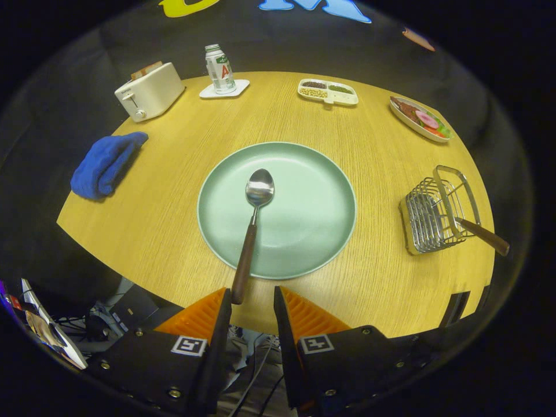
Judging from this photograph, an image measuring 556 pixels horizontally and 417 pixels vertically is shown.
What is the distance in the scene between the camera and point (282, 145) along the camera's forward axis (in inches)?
10.72

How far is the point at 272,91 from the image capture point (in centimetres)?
41.7

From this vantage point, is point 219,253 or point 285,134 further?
point 285,134

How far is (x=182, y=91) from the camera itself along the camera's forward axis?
458 millimetres

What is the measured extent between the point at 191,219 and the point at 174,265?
0.259 ft

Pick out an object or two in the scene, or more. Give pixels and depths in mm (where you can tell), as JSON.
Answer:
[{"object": "brown-handled utensil", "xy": [482, 234]}, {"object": "wire cutlery holder", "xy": [430, 217]}, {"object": "spoon", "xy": [253, 222], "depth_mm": 224}, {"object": "green plate", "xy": [314, 226], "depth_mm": 234}]

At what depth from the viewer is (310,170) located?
272 mm

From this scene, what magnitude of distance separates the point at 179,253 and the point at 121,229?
0.14 meters

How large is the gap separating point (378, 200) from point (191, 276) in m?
0.28

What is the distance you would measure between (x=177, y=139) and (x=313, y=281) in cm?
38.8

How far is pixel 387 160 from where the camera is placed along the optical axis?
291 millimetres

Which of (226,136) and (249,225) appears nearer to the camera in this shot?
(249,225)

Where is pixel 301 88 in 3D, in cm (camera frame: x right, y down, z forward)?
(7.7, -36.2, 40.4)

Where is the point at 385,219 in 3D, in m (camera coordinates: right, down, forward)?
(0.154, 0.015, 0.240)

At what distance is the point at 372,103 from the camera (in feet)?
1.28

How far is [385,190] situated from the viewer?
10.30 inches

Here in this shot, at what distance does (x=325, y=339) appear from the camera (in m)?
0.07

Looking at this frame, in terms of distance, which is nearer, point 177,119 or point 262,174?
point 262,174
